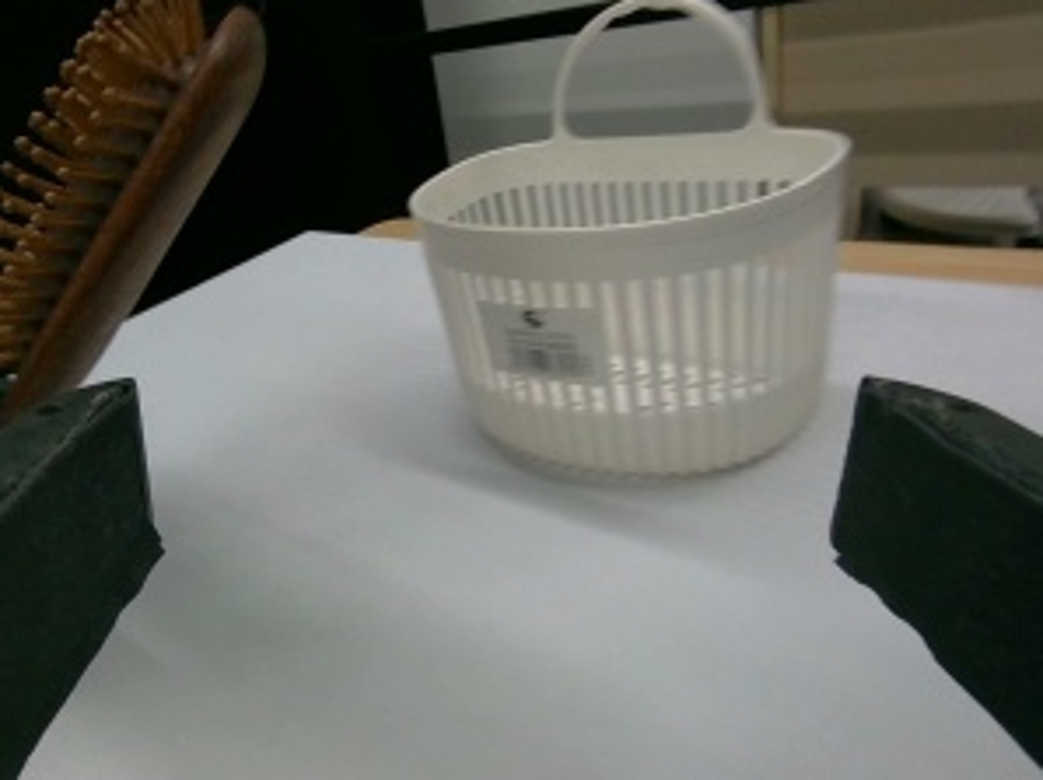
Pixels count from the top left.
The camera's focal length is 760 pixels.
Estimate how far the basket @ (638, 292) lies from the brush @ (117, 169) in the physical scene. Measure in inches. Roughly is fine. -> about 6 in
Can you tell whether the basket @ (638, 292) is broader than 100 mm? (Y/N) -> Y
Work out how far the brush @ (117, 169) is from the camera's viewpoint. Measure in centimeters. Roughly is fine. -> about 19 cm
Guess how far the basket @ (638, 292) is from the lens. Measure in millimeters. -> about 240 mm
